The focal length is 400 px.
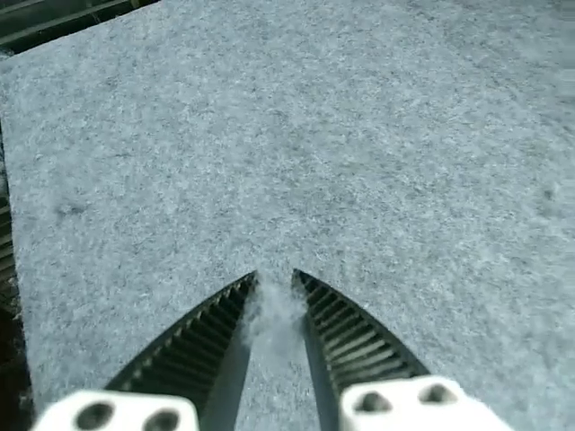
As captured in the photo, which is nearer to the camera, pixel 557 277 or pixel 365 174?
pixel 557 277

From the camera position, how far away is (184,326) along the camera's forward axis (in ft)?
0.337

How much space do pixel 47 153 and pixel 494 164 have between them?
0.883ft

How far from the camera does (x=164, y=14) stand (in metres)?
0.325

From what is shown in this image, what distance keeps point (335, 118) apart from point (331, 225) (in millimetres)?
75

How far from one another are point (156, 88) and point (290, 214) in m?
0.143

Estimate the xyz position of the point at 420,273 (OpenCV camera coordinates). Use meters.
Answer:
(0.062, 0.028, 0.190)

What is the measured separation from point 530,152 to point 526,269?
70 millimetres

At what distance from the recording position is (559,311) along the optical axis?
0.173 m

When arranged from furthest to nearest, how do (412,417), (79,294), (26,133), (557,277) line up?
1. (26,133)
2. (79,294)
3. (557,277)
4. (412,417)

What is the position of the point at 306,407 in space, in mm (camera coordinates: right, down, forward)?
(8, 79, 166)

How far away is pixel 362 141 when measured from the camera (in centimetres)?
23.5

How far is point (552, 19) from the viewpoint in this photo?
26.6 cm

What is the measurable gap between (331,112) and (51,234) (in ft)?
0.582

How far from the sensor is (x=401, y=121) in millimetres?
239

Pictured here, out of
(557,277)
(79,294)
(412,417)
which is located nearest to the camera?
(412,417)

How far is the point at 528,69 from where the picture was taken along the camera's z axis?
9.71 inches

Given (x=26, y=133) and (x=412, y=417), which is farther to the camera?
(x=26, y=133)

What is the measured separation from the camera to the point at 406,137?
23.2 centimetres

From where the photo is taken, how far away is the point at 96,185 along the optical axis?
0.801 ft

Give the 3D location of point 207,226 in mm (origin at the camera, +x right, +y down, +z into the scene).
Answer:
(-43, 7, 218)

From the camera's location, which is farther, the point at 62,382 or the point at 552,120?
the point at 552,120

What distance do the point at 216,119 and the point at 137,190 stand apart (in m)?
0.067
